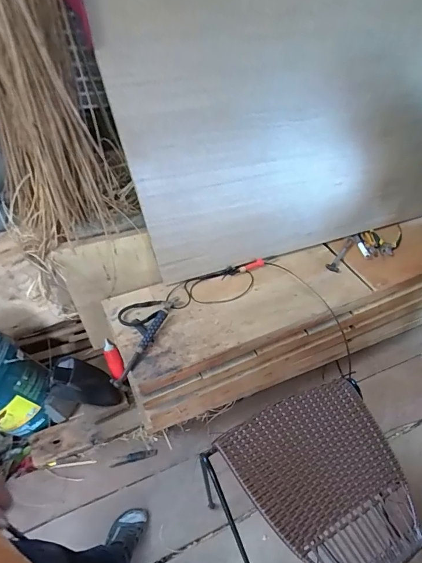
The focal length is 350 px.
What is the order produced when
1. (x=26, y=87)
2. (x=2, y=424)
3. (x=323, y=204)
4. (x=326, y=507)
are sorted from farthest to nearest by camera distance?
(x=323, y=204)
(x=2, y=424)
(x=26, y=87)
(x=326, y=507)

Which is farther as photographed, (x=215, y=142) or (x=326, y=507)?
(x=215, y=142)

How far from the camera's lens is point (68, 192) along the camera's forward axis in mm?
1293

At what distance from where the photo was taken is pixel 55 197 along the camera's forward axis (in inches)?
50.10

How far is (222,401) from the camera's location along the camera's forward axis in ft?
4.082

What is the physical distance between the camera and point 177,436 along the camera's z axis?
1.248 meters

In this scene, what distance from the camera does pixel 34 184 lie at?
4.118ft

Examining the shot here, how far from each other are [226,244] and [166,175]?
29.9cm

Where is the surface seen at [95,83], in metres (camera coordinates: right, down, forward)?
(-0.309, -0.543, 1.258)

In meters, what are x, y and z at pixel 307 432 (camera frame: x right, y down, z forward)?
(0.223, 0.352, 0.727)

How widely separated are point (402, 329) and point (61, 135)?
1.483 m

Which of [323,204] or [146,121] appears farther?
[323,204]

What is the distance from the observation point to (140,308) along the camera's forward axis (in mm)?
1285

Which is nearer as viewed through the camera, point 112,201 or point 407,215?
point 112,201

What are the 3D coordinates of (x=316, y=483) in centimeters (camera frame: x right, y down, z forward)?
(22.3, 42.8, 63.7)

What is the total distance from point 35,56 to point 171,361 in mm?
844

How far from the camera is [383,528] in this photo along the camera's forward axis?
563 millimetres

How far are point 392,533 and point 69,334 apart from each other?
1.428 metres

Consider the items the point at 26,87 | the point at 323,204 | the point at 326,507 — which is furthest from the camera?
the point at 323,204

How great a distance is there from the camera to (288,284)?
1.356 metres

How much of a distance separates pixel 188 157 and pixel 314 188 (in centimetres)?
52.2

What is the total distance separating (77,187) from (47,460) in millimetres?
925

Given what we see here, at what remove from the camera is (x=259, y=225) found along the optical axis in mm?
1419
